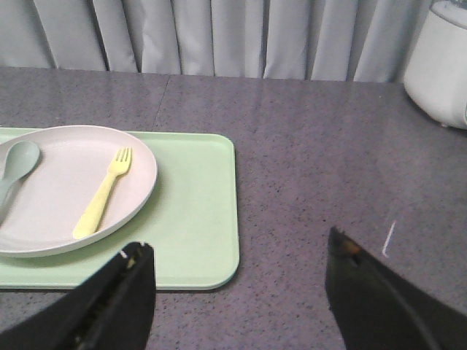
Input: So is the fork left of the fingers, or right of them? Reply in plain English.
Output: Should be left.
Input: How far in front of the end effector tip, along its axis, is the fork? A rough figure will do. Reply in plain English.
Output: 9 inches more.
